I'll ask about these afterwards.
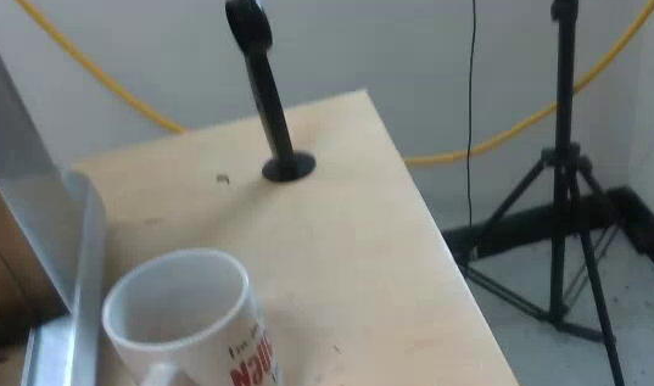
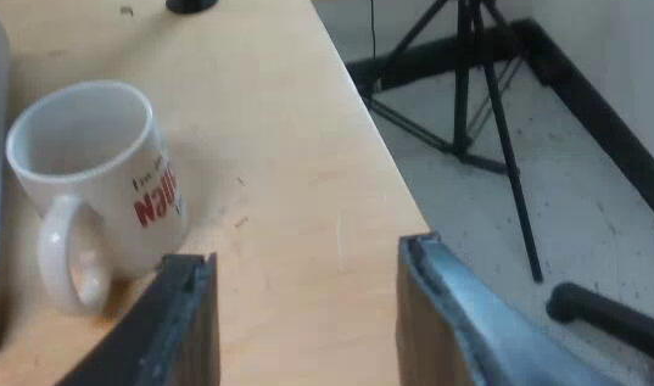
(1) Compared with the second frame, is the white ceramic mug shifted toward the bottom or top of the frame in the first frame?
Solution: bottom
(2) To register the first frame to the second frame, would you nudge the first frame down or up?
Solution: up
